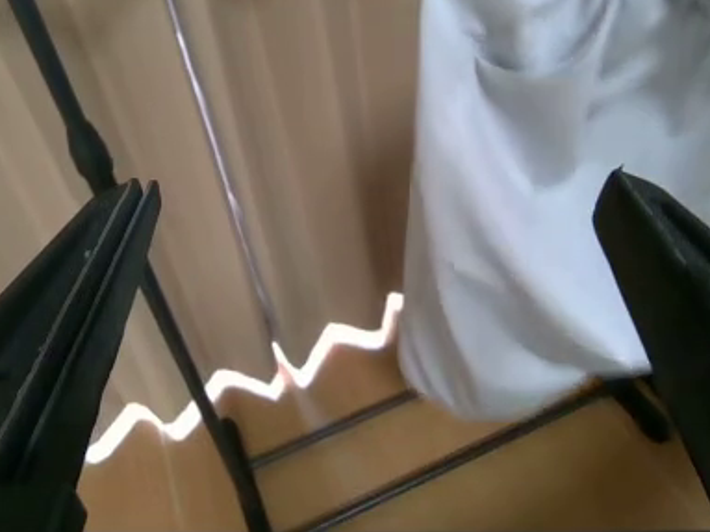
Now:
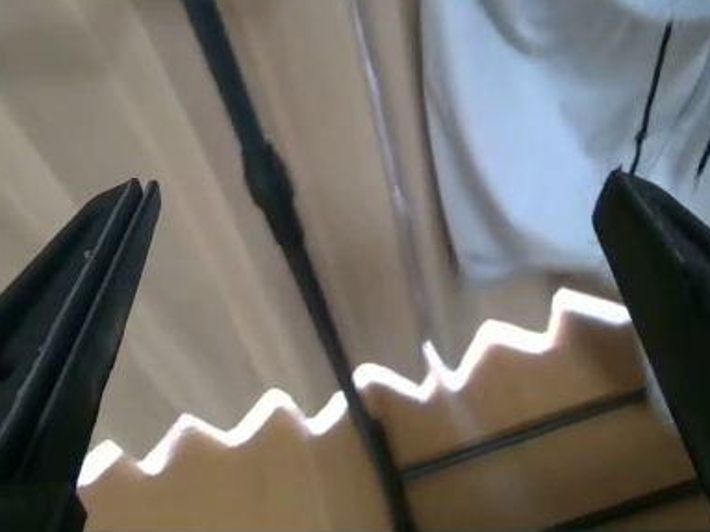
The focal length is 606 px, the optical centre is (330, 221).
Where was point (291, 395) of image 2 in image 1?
[149, 407]
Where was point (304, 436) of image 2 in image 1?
[163, 442]
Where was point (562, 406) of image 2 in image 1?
[394, 392]
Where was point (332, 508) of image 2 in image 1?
[189, 504]
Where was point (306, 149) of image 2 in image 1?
[145, 157]
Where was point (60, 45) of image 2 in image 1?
out of view
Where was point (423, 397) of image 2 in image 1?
[273, 395]
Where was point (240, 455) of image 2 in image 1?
[98, 465]
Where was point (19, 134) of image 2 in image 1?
out of view
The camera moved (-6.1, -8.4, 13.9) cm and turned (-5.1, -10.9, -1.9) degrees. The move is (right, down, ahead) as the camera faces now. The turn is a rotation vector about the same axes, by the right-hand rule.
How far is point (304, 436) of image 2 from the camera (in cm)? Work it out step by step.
Same point in image 1: (163, 442)
Lens distortion: small
Without the rotation = (163, 442) rotated by (5.1, 10.9, 1.9) degrees = (279, 373)
Shift in y = 373 - 436 = -63 px
Pixels from centre = 373 - 221 = 152 px
Depth = (focal length × move down - pixels from centre × move ahead) / shift = (606 × (-8.4) - 152 × 13.9) / (-63) = (-5090.4 - 2112.8) / (-63) = -7203.2 / (-63) = 114.3 cm
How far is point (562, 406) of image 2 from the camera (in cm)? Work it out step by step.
Same point in image 1: (394, 392)
Lens distortion: small
Without the rotation = (394, 392) rotated by (5.1, 10.9, 1.9) degrees = (507, 344)
Shift in y = 344 - 406 = -62 px
Pixels from centre = 344 - 221 = 123 px
Depth = (focal length × move down - pixels from centre × move ahead) / shift = (606 × (-8.4) - 123 × 13.9) / (-62) = (-5090.4 - 1709.7) / (-62) = -6800.1 / (-62) = 109.7 cm
